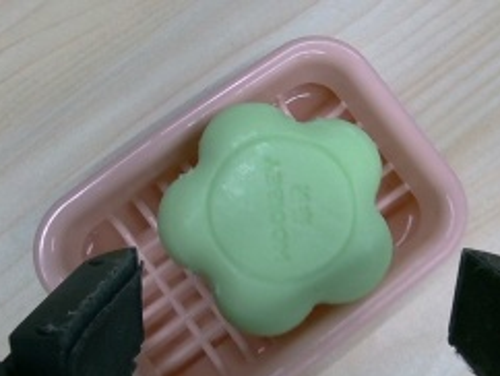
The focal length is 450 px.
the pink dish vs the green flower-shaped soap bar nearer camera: The green flower-shaped soap bar
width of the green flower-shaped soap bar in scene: 58 millimetres
